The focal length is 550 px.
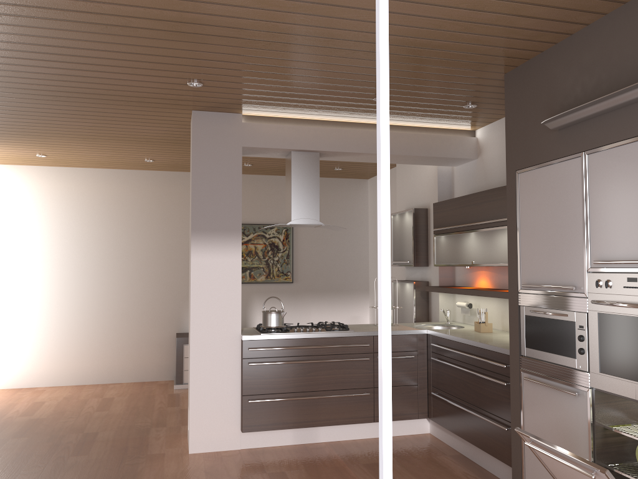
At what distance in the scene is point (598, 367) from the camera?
2782 millimetres

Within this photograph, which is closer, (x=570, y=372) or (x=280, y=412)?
(x=570, y=372)

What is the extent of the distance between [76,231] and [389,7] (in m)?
5.49

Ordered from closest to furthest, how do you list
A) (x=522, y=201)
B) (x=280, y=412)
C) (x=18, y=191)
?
(x=522, y=201), (x=280, y=412), (x=18, y=191)

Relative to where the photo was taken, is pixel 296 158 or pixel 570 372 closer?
pixel 570 372

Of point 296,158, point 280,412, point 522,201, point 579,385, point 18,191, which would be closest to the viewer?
point 579,385

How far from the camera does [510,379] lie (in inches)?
138

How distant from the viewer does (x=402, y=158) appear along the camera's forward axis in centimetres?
504

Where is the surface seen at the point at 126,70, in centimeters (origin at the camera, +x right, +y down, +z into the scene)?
(-123, -108, 352)

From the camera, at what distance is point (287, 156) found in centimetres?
485

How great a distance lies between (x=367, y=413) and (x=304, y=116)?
2520 millimetres

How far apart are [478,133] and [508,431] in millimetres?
2650

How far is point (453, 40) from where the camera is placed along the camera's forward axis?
307 centimetres

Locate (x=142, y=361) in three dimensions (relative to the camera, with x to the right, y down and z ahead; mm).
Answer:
(-2243, 1547, 7017)

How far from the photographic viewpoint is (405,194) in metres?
6.27

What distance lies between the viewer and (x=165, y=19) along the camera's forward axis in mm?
2800

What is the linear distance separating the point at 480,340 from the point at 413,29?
2.29 meters

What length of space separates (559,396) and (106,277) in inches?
220

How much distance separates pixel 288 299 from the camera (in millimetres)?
7530

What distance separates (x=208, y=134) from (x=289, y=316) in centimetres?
364

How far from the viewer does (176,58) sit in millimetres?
3335

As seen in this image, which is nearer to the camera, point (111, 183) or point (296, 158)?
point (296, 158)

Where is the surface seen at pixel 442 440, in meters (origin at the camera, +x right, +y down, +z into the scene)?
(1.02, 1.66, 4.59)
